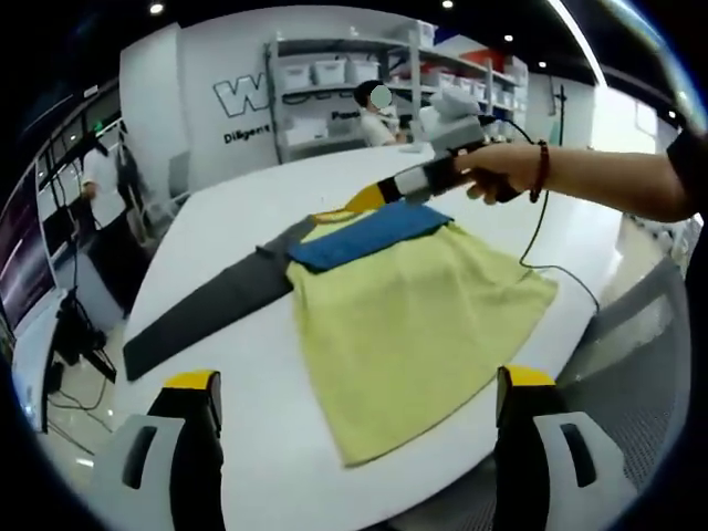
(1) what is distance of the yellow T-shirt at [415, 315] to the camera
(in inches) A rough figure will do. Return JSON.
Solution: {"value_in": 11}
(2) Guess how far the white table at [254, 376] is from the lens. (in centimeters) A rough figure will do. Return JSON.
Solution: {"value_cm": 21}
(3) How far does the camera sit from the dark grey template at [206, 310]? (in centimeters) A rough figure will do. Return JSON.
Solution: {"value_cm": 29}
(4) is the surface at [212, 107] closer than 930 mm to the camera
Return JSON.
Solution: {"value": false}
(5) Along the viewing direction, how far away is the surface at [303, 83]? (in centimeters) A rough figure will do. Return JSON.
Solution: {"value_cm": 161}
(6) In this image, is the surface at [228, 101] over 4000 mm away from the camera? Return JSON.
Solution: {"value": false}
